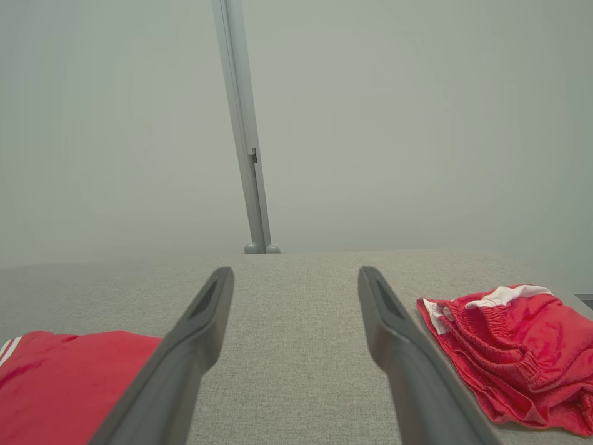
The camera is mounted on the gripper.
[request] How much further from the lens than the point at (240, 337) is the point at (432, 37)?
A) 12.5 inches B) 28.7 inches C) 19.0 inches
[reply] A
[request] camera to the point at (479, 81) distance pls
A) 61.2 inches B) 17.2 inches C) 40.1 inches D) 26.3 inches
[reply] D
[request] Distance of the point at (269, 123) from the lens?
A) 16.2 inches B) 29.2 inches
[reply] B
[request] how far the point at (479, 81) from the point at (432, 37)
A) 10.2 inches B) 5.3 inches
[reply] B
[request] Of the two, the point at (584, 429) and the point at (25, 295), which one is farther back?
A) the point at (584, 429) B) the point at (25, 295)
[reply] B
